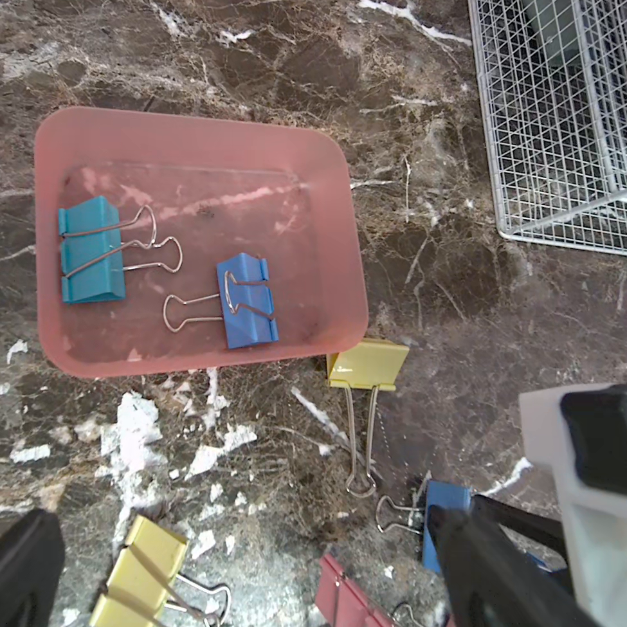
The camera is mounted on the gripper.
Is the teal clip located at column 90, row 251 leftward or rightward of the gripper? Left
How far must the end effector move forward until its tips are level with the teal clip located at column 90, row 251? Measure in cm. Around 15.9 centimeters
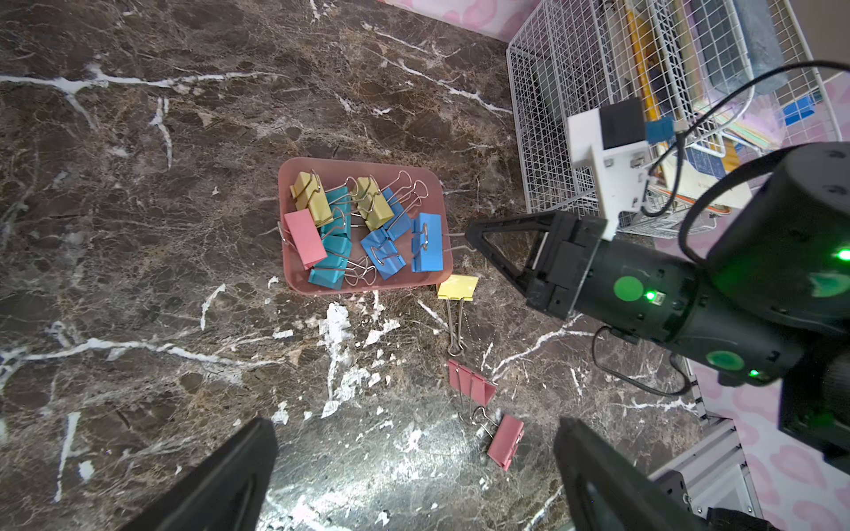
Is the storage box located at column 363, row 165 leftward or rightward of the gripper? Left
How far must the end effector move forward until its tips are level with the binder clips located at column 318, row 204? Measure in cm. Around 23.6 centimeters
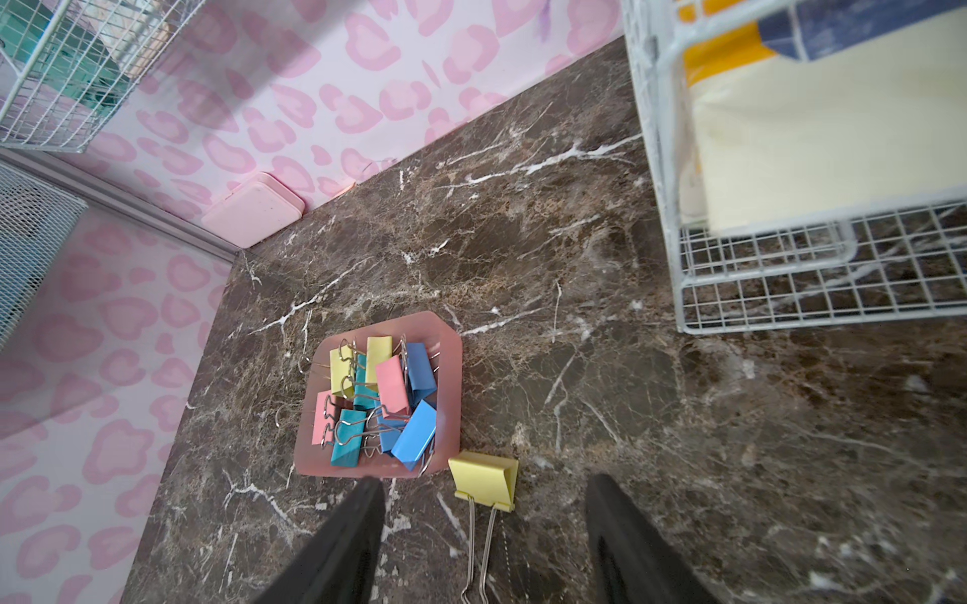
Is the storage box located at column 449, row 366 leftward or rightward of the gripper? Left
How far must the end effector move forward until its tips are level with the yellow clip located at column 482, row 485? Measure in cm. Around 11.0 centimeters
